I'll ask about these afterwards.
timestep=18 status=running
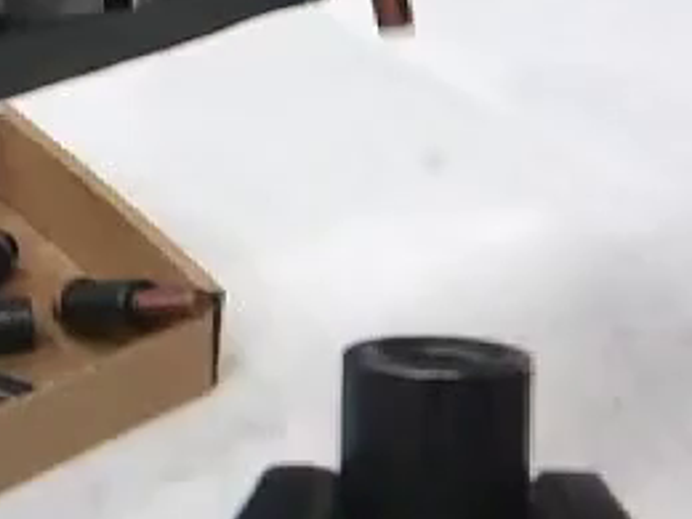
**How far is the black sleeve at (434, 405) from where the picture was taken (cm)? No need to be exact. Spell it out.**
Eleven centimetres.

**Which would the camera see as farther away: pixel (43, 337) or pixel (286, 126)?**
Pixel (286, 126).

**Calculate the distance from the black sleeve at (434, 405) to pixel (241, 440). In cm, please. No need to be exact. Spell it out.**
Thirty-two centimetres.

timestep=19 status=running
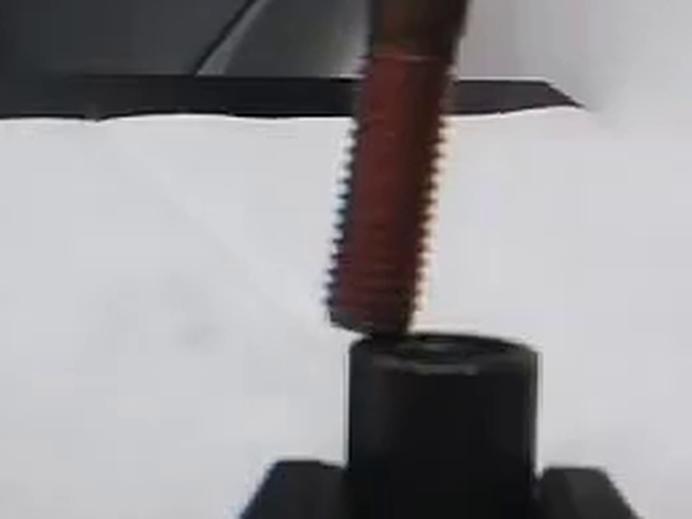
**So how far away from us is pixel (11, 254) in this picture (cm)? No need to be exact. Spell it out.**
Forty-seven centimetres.

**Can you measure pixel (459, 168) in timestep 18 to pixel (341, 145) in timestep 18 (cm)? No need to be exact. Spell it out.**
Five centimetres.

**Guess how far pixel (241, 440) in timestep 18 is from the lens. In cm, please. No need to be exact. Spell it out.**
Forty-two centimetres.

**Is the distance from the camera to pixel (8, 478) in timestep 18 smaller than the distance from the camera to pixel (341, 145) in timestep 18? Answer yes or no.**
Yes.

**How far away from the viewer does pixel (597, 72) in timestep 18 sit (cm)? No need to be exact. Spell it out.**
Sixty-three centimetres.

